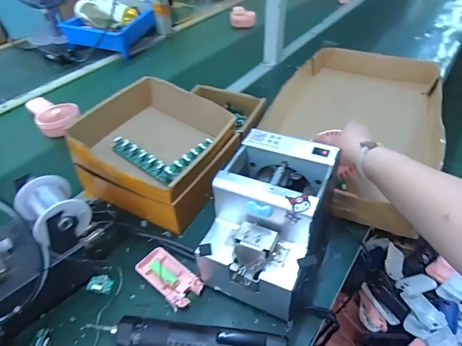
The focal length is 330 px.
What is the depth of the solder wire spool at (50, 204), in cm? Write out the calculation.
Endpoints: (27, 180), (77, 237)
Physical size ≈ 9.7 cm
Apparent size = √((77 − 27)² + (237 − 180)²) = 76 px
Depth = focal length × physical size ÷ apparent size = 330 × 9.7 ÷ 76 = 42.1 cm
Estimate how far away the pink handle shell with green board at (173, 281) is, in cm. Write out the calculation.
Endpoints: (144, 257), (190, 302)
Physical size ≈ 8.9 cm
Apparent size = √((190 − 144)² + (302 − 257)²) = 64 px
Depth = focal length × physical size ÷ apparent size = 330 × 8.9 ÷ 64 = 45.9 cm
